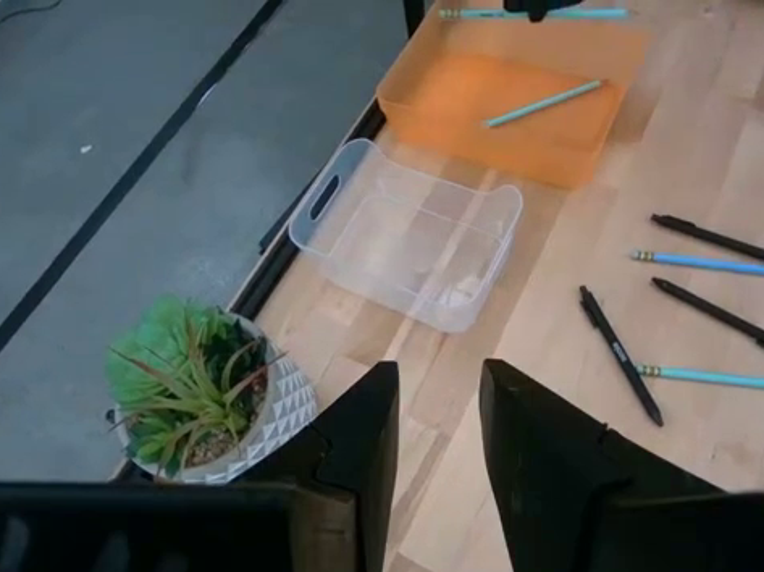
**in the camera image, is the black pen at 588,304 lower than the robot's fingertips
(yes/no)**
No

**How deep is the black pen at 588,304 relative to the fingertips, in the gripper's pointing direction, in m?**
0.374 m

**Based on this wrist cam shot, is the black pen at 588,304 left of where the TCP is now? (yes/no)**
No

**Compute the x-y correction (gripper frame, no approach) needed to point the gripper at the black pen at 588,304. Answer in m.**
0.179 m right, then 0.124 m down

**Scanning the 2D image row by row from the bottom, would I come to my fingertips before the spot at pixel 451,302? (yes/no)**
Yes

